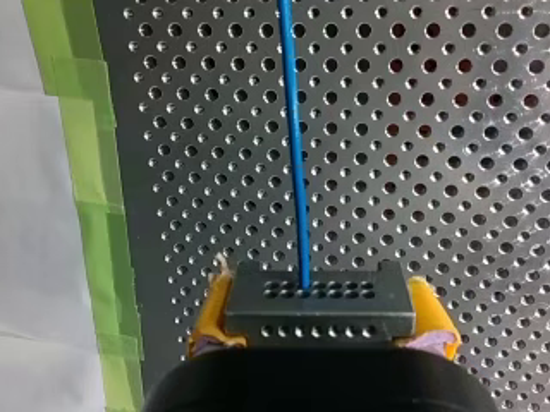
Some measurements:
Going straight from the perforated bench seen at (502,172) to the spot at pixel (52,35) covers 31.0 centimetres.
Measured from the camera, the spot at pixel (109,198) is 40.6 centimetres away.
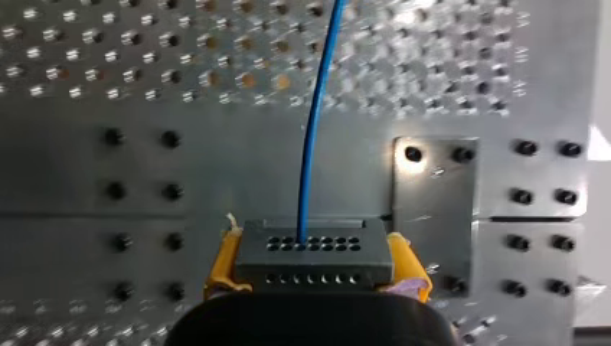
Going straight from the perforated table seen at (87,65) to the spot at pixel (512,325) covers 29.9 centimetres.
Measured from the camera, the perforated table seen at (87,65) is 23.5 centimetres away.
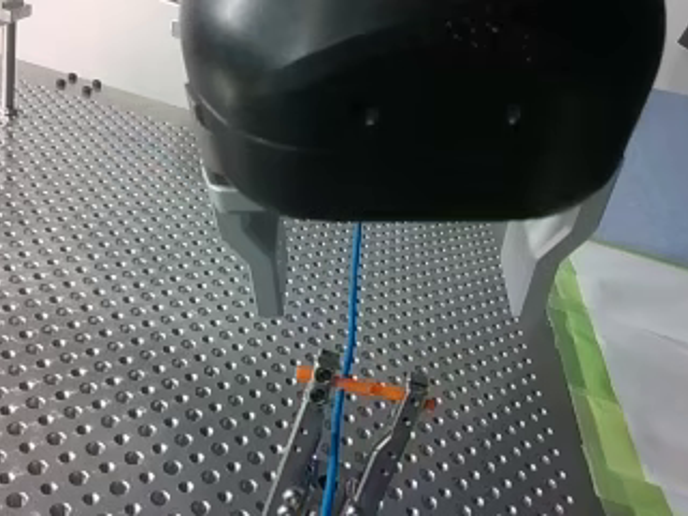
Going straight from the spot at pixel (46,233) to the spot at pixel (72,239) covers 1.9 centimetres.
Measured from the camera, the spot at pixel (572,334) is 57.8 centimetres away.
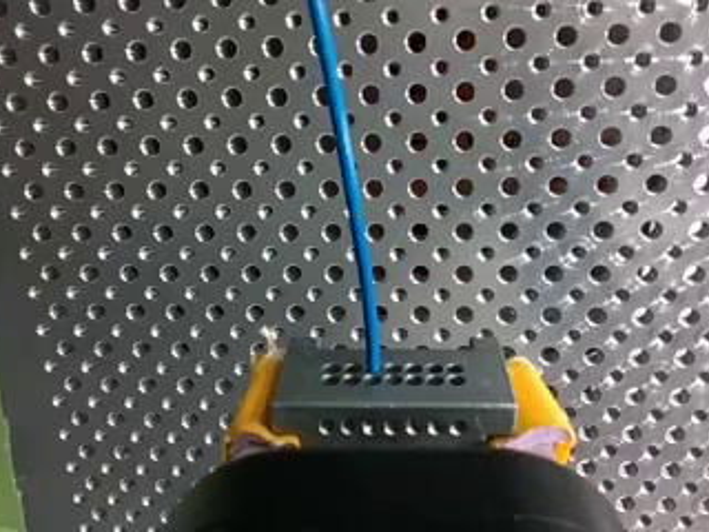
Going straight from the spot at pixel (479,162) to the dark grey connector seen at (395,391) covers 19.8 centimetres.
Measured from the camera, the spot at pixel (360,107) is 28.9 centimetres away.
